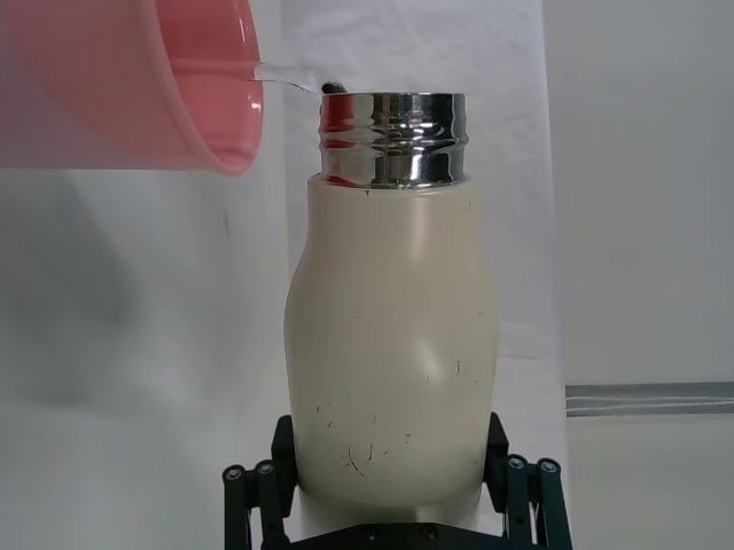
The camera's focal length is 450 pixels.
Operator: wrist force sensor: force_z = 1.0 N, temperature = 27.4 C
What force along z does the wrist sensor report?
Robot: 1.0 N
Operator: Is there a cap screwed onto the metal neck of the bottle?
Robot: No, it has no cap.
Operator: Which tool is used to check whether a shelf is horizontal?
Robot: A spirit level
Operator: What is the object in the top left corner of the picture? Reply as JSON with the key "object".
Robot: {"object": "pink cup"}
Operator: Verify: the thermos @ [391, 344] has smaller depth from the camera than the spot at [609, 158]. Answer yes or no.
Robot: Yes.
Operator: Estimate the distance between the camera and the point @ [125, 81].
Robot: 9.1 centimetres.
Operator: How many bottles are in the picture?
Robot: One bottle
